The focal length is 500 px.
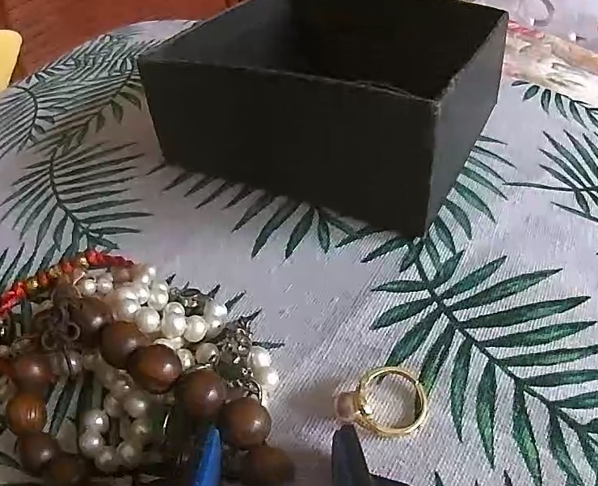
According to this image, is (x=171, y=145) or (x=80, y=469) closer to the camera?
(x=80, y=469)

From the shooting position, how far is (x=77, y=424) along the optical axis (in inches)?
5.28

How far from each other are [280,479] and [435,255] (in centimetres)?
9.9

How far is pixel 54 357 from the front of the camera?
0.14m

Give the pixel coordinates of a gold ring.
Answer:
(388, 400)

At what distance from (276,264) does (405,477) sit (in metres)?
0.09

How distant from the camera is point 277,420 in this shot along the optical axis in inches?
5.21

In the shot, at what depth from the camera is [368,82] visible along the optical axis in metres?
0.27

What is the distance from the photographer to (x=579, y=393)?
0.13 metres

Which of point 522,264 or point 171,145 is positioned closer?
point 522,264

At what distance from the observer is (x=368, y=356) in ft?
0.48

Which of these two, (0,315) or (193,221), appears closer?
(0,315)

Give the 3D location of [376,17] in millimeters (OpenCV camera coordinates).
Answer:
(43, -125, 252)

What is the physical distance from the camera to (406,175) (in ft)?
0.54

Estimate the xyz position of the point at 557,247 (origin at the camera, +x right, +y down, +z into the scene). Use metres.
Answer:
(0.100, -0.001, 0.175)

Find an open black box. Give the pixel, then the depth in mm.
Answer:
(326, 90), 159 mm

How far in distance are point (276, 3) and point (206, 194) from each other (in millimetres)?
128

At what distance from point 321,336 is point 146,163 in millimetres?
136

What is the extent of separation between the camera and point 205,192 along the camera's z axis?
0.21 metres
